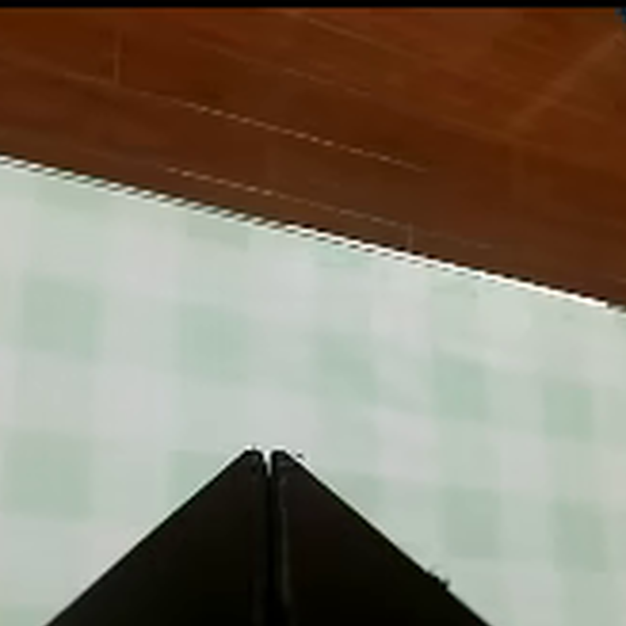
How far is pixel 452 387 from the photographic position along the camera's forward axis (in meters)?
0.525

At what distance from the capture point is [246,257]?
19.18 inches

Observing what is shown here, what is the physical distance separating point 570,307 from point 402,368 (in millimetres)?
141

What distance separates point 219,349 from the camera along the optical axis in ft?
1.527

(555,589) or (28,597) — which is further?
(555,589)

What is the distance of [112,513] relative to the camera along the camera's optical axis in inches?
16.22

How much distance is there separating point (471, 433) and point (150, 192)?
0.727 feet

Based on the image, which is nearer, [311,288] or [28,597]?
[28,597]

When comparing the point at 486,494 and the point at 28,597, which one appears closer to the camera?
the point at 28,597

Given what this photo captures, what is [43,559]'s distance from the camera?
0.391m

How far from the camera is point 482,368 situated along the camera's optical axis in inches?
21.27

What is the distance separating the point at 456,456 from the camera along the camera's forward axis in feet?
1.674

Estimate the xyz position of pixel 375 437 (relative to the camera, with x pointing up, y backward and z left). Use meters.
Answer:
(-0.066, -0.490, -0.034)

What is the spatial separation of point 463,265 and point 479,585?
18.9 cm

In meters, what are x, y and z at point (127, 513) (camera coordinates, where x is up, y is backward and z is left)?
(-0.092, -0.415, 0.085)

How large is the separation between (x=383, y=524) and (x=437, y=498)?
0.126 feet

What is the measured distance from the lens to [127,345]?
0.443 meters

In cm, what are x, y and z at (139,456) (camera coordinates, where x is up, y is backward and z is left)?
(-6.7, -42.7, 8.2)

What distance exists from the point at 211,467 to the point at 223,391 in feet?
0.130

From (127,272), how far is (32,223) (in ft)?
0.168

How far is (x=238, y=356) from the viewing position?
0.469 metres
